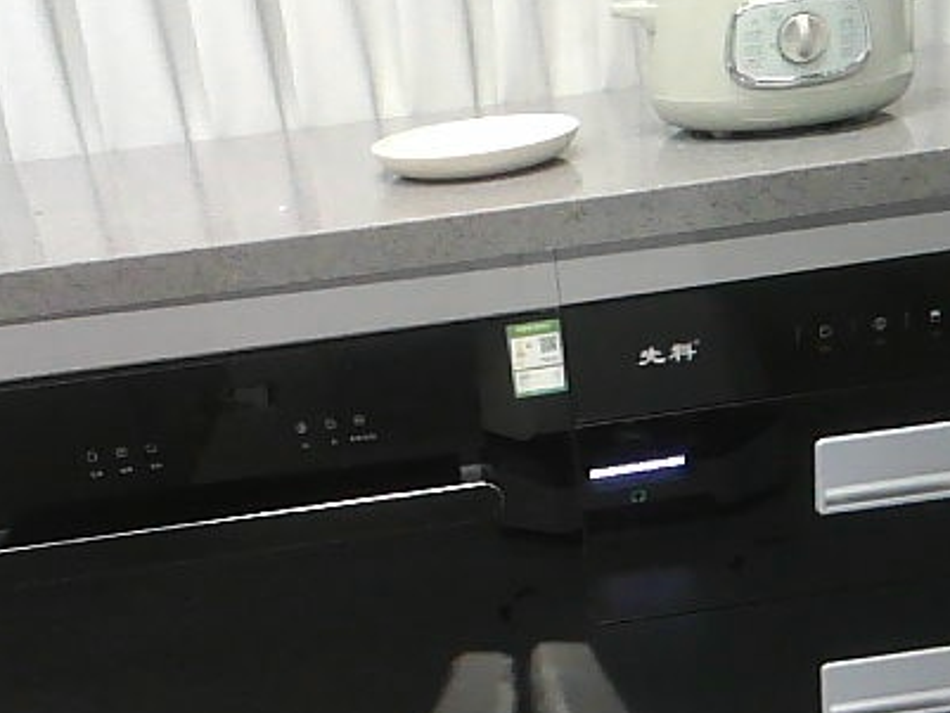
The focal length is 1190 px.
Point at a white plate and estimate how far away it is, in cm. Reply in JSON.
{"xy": [415, 162], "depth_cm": 104.1}
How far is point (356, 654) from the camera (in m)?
1.082
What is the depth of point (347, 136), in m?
1.397
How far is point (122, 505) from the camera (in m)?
1.010
